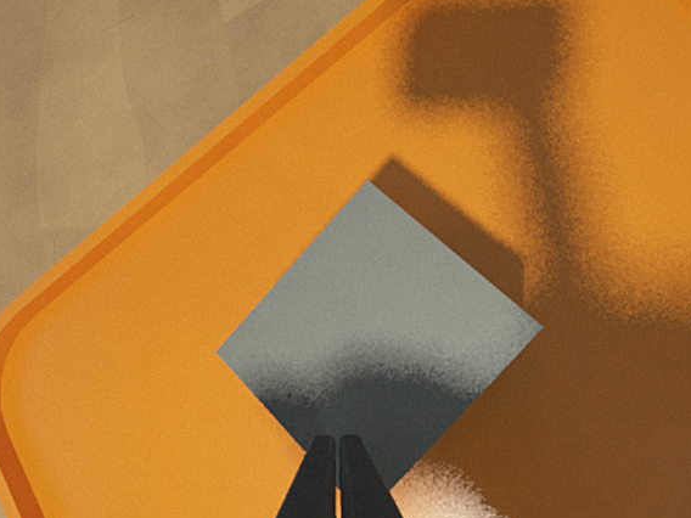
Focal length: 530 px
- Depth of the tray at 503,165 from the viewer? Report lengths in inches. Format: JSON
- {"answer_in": 7.2}
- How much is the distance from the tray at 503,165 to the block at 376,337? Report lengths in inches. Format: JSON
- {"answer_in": 3.6}
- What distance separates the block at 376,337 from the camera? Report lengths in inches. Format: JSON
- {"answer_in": 4.8}
